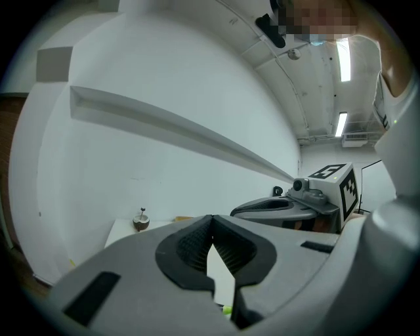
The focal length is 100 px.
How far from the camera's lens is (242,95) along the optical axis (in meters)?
1.010

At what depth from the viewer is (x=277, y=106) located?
1.847 m

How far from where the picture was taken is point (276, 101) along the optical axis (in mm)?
1837

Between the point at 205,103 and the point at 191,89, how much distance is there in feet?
0.520

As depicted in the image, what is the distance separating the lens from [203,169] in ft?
2.819

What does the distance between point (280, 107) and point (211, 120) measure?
2.426 meters

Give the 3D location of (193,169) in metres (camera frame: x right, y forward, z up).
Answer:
(-0.148, 0.806, -0.021)

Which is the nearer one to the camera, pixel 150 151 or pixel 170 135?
pixel 150 151

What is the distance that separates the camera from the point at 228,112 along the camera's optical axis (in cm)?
85.9

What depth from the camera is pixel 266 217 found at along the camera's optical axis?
0.312 ft

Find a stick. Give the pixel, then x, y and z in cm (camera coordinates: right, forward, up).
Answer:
(142,213), at (-47.9, 57.5, -33.1)

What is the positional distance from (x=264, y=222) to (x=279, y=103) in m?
2.994

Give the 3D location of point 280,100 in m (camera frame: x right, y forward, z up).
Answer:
(1.748, 1.930, 1.664)

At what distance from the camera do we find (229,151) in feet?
3.445

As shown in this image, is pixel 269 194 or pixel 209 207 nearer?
pixel 209 207

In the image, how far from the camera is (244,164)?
3.978 feet

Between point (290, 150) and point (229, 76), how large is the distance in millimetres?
2437

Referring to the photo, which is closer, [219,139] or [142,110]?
[142,110]
